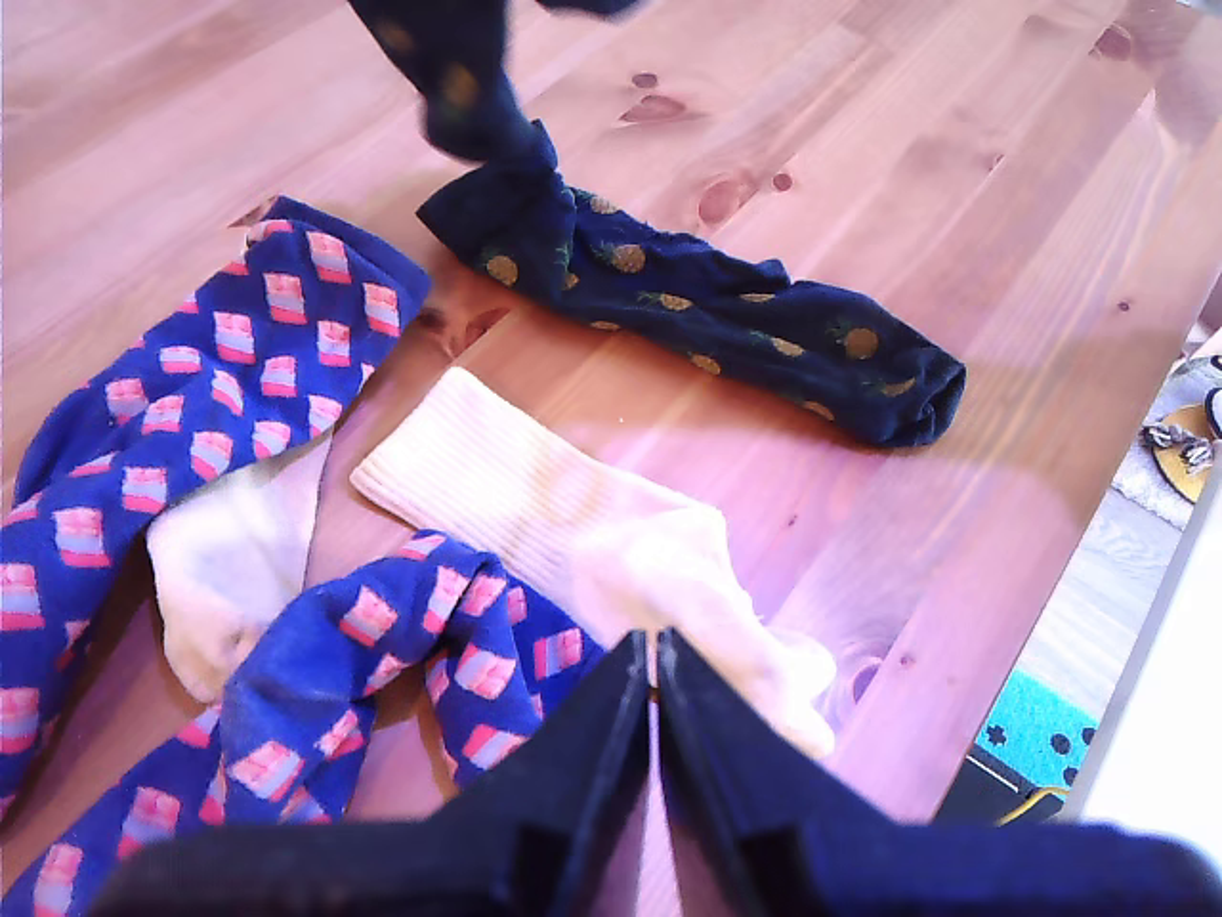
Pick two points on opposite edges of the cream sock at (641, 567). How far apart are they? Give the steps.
Actual span ≈ 20.7 cm
Edge pixels: (396, 431), (834, 674)
Span in the image = √((834 − 396)² + (674 − 431)²) = 501 px
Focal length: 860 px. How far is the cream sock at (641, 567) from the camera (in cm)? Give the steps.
Depth = focal length × actual span ÷ span in the image = 860 × 20.7 ÷ 501 = 35.5 cm
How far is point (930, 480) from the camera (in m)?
0.39
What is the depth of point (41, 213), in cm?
42.9
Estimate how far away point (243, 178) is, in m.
0.45
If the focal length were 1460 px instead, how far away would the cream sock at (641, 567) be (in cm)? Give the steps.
Depth = focal length × actual span ÷ span in the image = 1460 × 20.7 ÷ 501 = 60.3 cm
